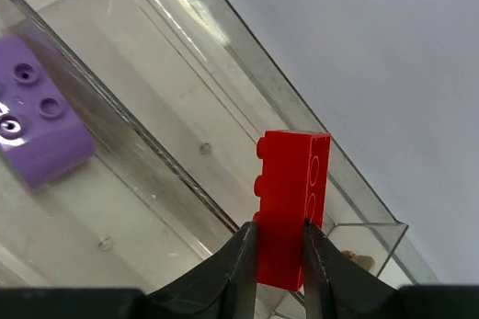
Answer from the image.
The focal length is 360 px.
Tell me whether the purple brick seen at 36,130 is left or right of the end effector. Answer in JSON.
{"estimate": "left"}

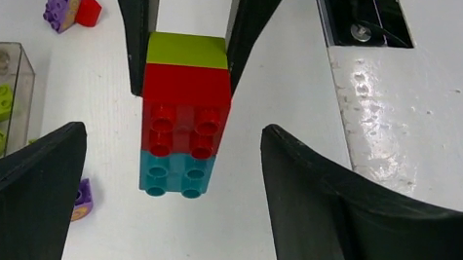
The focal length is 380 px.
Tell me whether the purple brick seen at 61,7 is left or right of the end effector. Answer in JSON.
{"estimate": "left"}

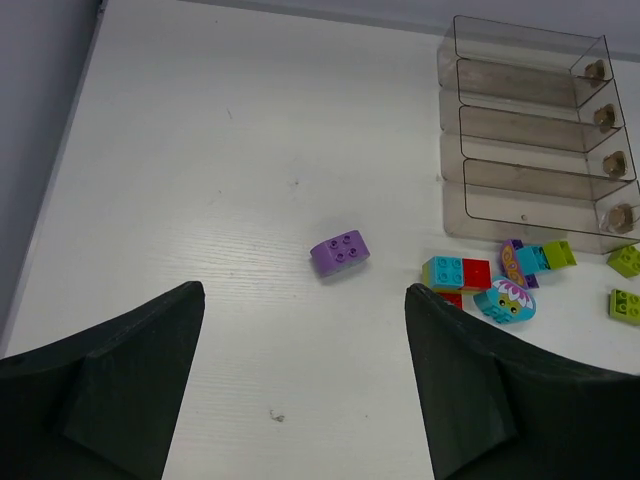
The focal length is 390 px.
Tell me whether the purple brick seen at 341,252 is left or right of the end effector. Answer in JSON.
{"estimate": "right"}

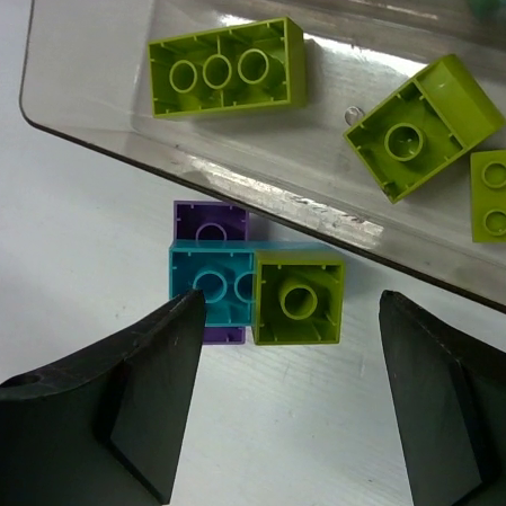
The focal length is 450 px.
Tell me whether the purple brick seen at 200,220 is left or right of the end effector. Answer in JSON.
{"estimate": "left"}

